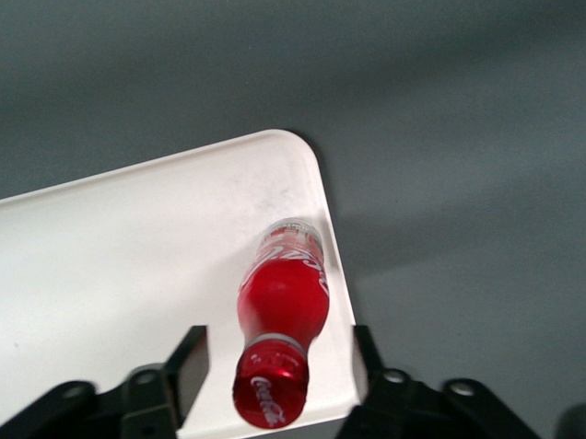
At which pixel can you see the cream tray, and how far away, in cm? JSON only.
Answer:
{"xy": [137, 257], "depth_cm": 30.2}

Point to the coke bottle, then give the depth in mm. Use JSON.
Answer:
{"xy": [282, 303], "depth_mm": 173}

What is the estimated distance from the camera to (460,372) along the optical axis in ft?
1.064

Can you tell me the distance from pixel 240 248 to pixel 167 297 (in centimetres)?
7.9

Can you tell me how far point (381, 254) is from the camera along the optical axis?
30.1 centimetres

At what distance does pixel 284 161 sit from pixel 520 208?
201 mm

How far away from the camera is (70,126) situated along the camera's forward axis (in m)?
0.281

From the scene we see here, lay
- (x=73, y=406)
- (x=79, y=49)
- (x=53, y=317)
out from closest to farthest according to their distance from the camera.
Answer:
(x=73, y=406)
(x=79, y=49)
(x=53, y=317)

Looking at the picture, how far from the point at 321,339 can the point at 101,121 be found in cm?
25.7

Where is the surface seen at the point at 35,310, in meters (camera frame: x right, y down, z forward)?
(-0.226, 0.080, 0.312)

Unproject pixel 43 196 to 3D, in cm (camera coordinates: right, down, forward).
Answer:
(-20.5, -1.9, 29.2)

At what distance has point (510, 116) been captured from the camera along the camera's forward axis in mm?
278

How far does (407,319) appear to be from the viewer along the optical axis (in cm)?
31.3

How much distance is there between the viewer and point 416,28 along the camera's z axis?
26.5 cm

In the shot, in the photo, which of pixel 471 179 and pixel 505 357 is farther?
pixel 505 357

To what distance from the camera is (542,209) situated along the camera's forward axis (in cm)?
29.3

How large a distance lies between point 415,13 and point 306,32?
0.083 meters

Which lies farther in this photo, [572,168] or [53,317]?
[53,317]

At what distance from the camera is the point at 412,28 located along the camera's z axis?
265 mm
